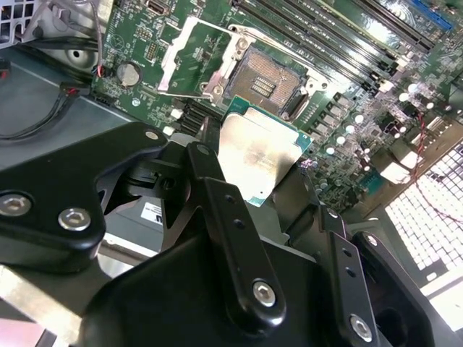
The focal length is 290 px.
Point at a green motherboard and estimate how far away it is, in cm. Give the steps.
Pixel: (352, 72)
Edges: (111, 104), (447, 104)
Apparent size = 447 - 111 = 336 px
Actual size ≈ 31.7 cm
Distance from the camera = focal length · actual size / apparent size = 290 · 31.7 / 336 = 27.4 cm
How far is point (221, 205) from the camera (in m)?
0.08
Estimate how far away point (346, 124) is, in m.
0.27
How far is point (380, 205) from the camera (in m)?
0.29
